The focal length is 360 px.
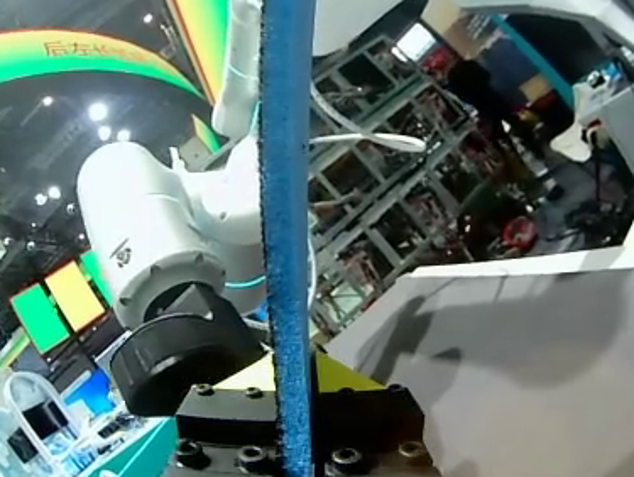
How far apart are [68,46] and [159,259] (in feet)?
15.642

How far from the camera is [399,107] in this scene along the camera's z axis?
7.832 ft

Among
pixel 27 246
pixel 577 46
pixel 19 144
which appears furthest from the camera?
pixel 27 246

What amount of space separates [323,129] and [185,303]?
7.540 ft

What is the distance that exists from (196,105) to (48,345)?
192.27 inches

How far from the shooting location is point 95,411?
431.6cm

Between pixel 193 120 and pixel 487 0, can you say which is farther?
pixel 193 120

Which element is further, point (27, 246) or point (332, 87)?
point (27, 246)

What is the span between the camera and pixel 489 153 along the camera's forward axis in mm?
2719

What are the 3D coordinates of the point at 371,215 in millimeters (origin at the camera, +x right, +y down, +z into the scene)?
(357, -150, 2350)

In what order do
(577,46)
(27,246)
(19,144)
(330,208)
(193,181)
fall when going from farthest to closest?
(27,246)
(19,144)
(330,208)
(577,46)
(193,181)

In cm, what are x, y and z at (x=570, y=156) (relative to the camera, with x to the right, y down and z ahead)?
(146.8, -45.7, 165.2)

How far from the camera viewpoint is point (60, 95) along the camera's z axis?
366.7 cm

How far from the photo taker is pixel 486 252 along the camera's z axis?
2.438 metres

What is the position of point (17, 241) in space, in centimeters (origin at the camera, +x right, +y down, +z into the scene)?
(-519.4, 11.2, 461.2)

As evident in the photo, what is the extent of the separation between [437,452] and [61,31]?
514.1 centimetres

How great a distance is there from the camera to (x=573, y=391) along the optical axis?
0.201m

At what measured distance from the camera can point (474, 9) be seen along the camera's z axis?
1.382 feet

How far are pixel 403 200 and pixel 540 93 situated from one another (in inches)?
96.23

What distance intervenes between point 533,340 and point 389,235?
86.31 inches

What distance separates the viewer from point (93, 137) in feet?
15.020

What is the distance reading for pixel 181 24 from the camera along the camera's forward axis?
4.039 m

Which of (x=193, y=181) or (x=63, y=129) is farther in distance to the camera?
(x=63, y=129)
